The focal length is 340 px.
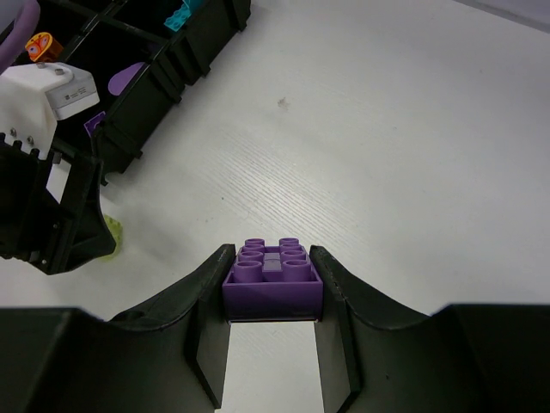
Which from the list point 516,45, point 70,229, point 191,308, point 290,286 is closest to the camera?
point 191,308

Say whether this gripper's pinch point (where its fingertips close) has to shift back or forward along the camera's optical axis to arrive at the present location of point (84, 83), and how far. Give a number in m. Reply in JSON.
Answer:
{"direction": "forward", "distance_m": 0.105}

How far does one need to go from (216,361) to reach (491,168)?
37.1cm

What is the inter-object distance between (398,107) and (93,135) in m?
0.35

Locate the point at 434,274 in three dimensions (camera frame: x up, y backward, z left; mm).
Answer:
(-68, -330, -159)

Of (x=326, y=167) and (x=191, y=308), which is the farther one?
(x=326, y=167)

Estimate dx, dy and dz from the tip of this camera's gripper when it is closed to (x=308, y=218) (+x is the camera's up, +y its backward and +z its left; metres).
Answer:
(0.006, -0.222, -0.040)

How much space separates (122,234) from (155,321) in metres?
0.37

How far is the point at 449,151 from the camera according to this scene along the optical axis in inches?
14.73

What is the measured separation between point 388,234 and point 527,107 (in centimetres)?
22.1

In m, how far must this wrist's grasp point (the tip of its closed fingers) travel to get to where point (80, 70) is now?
0.22

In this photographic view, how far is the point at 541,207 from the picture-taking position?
1.107 ft

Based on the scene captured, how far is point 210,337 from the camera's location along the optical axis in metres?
0.10

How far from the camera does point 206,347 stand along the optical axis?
0.294ft

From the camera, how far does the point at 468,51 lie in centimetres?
41.9

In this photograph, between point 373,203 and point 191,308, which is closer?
point 191,308

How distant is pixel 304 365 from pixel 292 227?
0.14 meters

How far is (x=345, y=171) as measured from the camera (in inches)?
15.14

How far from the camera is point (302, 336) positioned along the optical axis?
32.8 cm

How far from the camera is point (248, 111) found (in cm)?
43.6

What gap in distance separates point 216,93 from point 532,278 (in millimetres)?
413

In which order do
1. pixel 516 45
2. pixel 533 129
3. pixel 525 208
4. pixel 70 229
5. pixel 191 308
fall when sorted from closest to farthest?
pixel 191 308
pixel 70 229
pixel 525 208
pixel 533 129
pixel 516 45

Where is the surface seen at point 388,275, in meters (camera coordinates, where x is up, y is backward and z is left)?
(-0.070, -0.336, -0.116)

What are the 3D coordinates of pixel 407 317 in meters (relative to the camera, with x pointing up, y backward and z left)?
(-0.023, -0.070, -0.028)

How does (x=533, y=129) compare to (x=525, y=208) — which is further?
(x=533, y=129)

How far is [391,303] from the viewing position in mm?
82

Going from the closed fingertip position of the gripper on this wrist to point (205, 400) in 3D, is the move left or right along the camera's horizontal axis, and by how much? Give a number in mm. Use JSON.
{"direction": "left", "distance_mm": 18}
